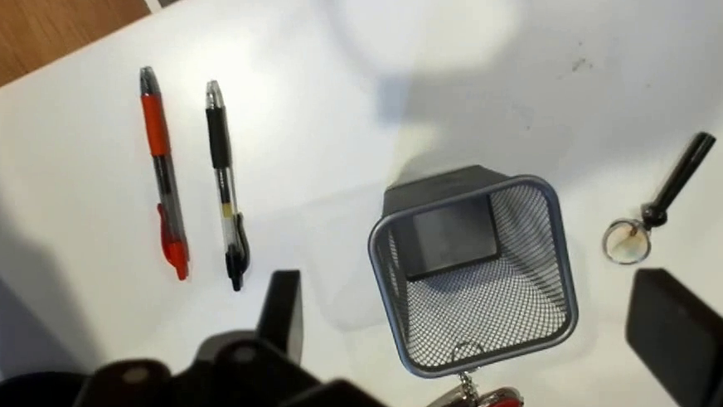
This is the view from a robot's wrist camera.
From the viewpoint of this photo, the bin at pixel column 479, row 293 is 0.414 m away.
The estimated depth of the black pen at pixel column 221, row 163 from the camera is 0.397 m.
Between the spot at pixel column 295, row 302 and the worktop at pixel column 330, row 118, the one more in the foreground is the spot at pixel column 295, row 302.
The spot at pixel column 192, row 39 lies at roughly 0.383 m from the camera.
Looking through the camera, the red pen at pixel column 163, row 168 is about 0.396 m away.
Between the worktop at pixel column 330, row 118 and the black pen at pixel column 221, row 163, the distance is 0.077 m.
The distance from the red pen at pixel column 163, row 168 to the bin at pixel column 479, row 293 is 0.227 m.
